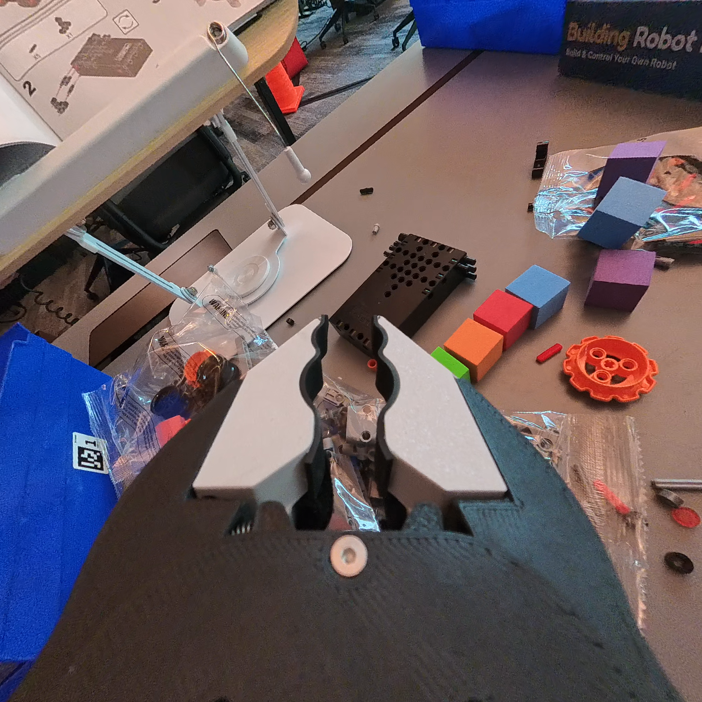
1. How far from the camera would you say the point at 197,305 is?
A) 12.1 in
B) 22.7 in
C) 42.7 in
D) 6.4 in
A)
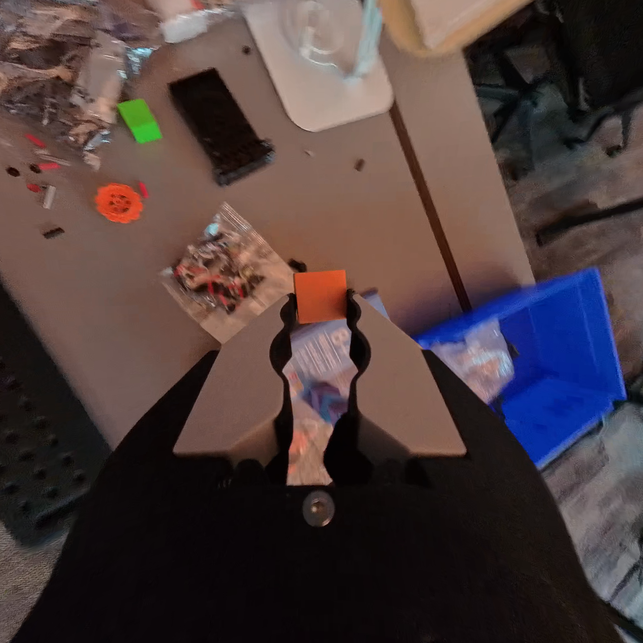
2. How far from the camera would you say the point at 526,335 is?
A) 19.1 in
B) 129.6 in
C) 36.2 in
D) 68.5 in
A)
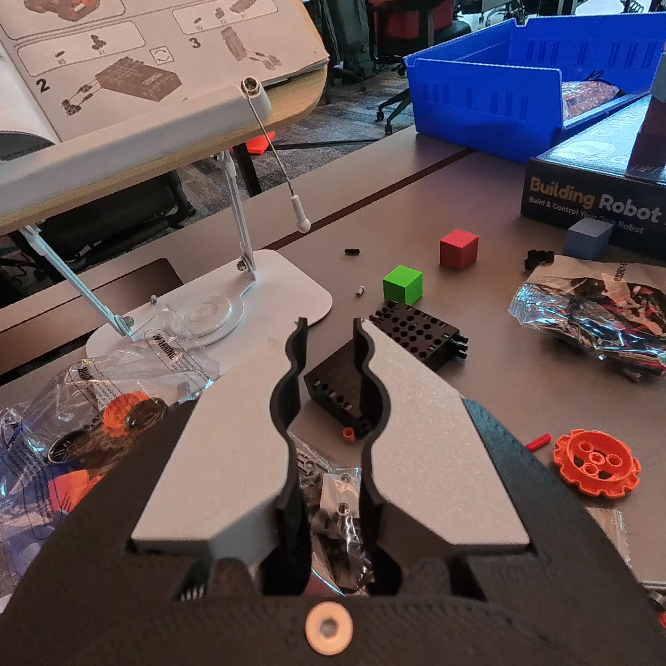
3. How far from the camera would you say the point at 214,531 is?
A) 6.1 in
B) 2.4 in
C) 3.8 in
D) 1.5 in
B)
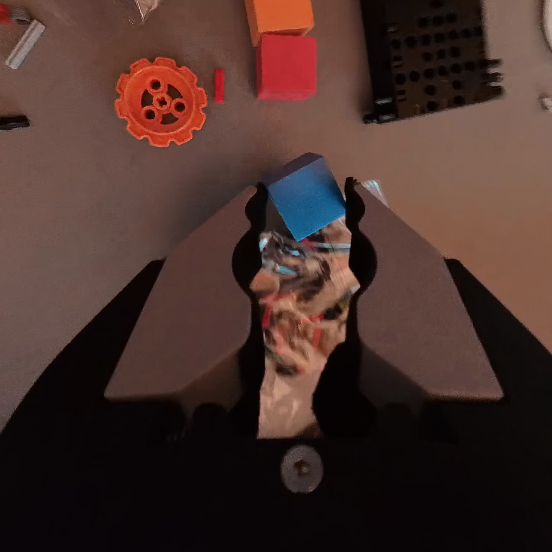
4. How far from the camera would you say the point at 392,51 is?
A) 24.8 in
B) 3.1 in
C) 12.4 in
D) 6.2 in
D)
